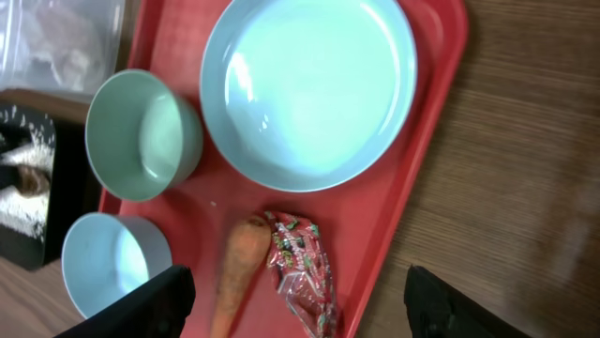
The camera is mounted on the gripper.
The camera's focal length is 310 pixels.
Query: find the forward offset of the plate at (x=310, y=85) from the fingertips along the gripper's axis
[millimeters] A rough figure will do. Leave out the unit.
Result: 199
Query: find the forward offset of the wrapper from the fingertips along the gripper's axis
[millimeters] A rough figure will do. Leave out the unit.
Result: 132
Query: Work out how far left or right the wrapper is from the claw. [millimeters] A rough figure will do.
Result: right 2
Query: can u tell if the plate is left or right of gripper
Result: right
Query: vertical gripper-frame offset to the plate? [millimeters] A rough figure will do.
Result: up 26
